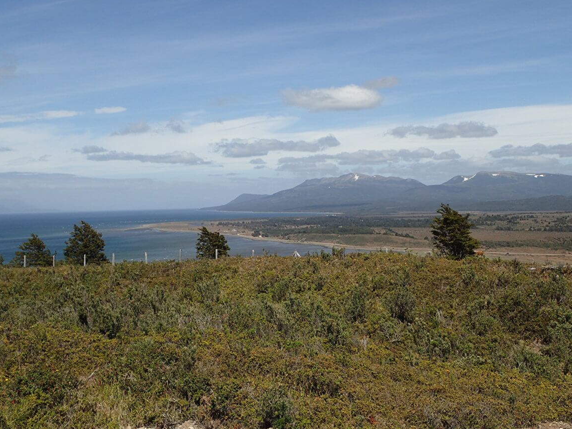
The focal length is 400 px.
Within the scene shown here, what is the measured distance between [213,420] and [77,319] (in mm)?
7356

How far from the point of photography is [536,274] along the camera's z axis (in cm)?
1673

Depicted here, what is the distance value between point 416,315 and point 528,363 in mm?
3585

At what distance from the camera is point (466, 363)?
29.3 feet

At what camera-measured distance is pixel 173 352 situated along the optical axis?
7543 millimetres

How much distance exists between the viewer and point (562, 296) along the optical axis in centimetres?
1372

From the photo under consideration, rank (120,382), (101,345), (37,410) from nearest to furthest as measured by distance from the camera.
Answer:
1. (37,410)
2. (120,382)
3. (101,345)

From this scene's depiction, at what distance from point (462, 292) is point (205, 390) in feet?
36.5

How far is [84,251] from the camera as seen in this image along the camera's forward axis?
45.7 meters

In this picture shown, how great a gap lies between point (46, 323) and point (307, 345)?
6921 millimetres

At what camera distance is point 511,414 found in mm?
6468

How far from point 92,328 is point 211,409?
6.24m

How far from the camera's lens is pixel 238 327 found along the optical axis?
33.5 ft

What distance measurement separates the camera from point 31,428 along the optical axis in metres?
5.40

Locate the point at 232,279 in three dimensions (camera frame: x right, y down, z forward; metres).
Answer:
(-2.30, 2.79, 17.27)

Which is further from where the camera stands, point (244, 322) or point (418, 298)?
point (418, 298)

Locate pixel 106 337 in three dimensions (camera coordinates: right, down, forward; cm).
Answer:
(-460, 315, 1024)

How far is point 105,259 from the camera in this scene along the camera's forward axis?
46.3 meters

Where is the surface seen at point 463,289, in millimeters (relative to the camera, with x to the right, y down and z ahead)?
(6473, 2751, 14750)

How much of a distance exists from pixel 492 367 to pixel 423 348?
154 cm

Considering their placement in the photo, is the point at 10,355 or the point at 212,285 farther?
the point at 212,285

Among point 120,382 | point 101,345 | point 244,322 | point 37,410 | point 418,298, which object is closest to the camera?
point 37,410
